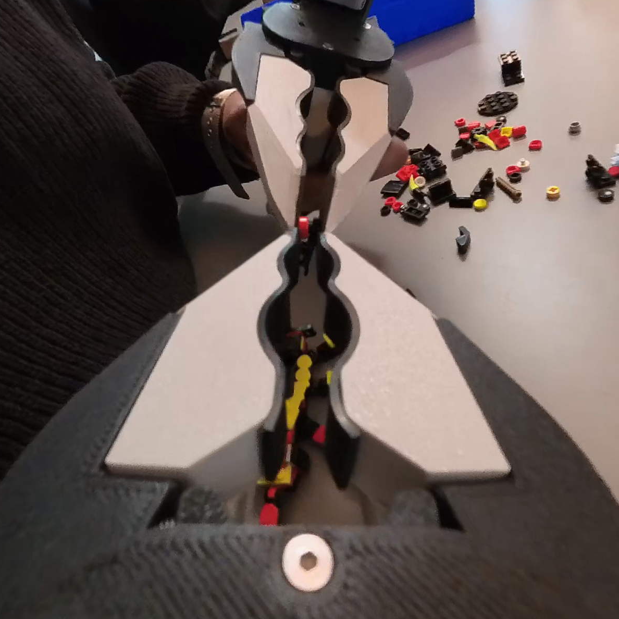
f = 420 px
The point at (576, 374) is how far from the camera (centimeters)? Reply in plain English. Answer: The point at (576, 374) has a depth from the camera of 19.3cm.
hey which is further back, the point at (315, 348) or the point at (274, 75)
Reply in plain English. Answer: Between the point at (274, 75) and the point at (315, 348), the one that lies farther from the camera is the point at (315, 348).
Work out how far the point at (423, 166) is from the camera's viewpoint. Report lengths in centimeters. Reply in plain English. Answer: From the viewpoint of this photo, the point at (423, 166) is 31.8cm away.
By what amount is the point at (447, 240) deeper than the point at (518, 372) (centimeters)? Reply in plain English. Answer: The camera's distance to the point at (447, 240) is greater than its distance to the point at (518, 372) by 6.9cm.
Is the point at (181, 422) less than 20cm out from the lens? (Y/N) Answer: Y
